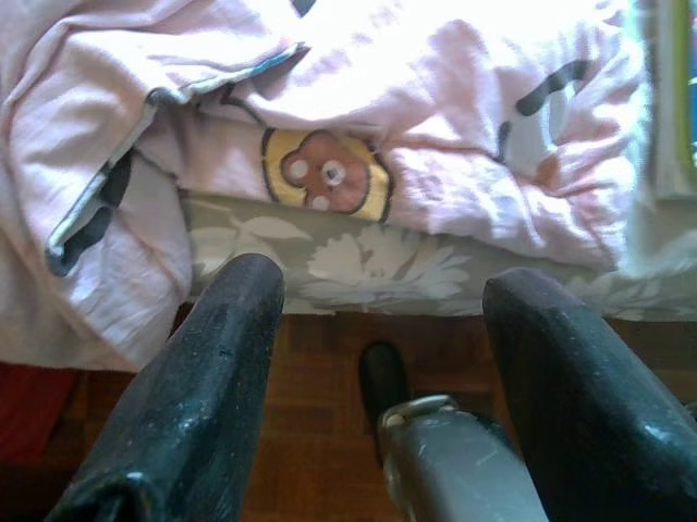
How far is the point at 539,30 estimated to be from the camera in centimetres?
22.9

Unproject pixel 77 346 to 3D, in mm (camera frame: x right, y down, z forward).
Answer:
(-164, 52, 259)

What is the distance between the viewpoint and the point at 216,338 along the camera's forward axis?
65 millimetres

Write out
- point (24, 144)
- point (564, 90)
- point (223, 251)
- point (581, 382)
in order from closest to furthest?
point (581, 382)
point (24, 144)
point (564, 90)
point (223, 251)

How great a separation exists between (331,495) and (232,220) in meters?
0.58

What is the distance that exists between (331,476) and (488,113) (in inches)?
25.03

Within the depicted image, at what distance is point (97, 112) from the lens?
20.2 centimetres

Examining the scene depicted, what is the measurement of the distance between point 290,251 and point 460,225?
106 mm

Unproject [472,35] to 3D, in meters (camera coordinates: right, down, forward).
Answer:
(0.063, -0.117, 0.225)

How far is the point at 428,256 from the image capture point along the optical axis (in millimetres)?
272

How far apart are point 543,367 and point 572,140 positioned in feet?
0.72

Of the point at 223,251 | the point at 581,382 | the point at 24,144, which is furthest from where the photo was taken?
the point at 223,251

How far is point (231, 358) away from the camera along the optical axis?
0.207 ft

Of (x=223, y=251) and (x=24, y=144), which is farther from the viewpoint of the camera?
(x=223, y=251)

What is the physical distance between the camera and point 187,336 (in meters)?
0.07

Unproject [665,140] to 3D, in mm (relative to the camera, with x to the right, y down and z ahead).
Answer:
(190, -72, 259)

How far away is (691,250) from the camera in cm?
28.3

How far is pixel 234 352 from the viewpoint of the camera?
64 mm

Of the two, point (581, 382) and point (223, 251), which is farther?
point (223, 251)

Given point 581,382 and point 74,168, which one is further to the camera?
point 74,168

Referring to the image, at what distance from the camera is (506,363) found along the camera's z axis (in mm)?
90

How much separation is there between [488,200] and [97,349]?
24.9 cm

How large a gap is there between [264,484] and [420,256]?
1.885ft
